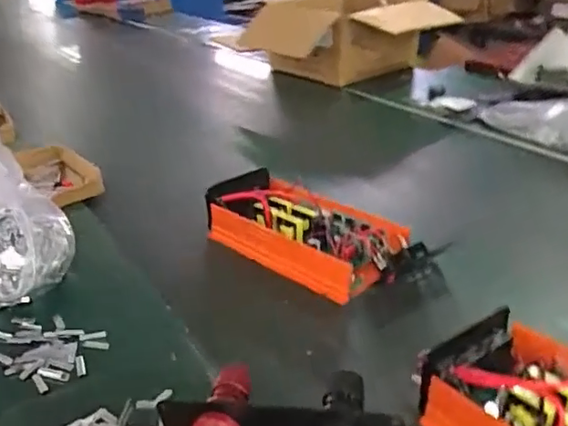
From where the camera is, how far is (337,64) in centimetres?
149.4

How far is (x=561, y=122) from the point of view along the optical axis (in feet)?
3.53

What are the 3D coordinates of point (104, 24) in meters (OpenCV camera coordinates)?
(-0.788, -0.825, 2.442)

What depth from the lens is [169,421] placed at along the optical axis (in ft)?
0.74

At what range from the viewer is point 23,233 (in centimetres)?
69.0

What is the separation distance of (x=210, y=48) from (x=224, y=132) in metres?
0.52

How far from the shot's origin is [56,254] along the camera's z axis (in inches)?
26.86

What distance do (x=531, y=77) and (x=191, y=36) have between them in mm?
1368

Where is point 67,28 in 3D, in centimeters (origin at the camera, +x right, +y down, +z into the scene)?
(-95.2, -80.6, 243.0)

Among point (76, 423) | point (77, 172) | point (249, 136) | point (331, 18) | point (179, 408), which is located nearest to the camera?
point (179, 408)

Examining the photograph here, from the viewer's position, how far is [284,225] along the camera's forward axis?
32.08 inches

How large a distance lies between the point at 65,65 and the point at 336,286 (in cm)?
144.9

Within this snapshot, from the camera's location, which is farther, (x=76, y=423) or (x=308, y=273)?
(x=308, y=273)

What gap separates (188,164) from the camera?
1.82 metres

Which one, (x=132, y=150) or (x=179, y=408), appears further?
(x=132, y=150)

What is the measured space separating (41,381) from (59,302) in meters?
0.16

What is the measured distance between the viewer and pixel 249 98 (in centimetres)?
164.2

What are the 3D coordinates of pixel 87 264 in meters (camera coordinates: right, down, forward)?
(-0.289, 0.076, 0.804)

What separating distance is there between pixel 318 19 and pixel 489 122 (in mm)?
523

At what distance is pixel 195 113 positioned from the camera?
1735mm

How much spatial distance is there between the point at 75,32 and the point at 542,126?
2041 millimetres

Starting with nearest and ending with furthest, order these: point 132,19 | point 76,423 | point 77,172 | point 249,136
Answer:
1. point 76,423
2. point 77,172
3. point 249,136
4. point 132,19
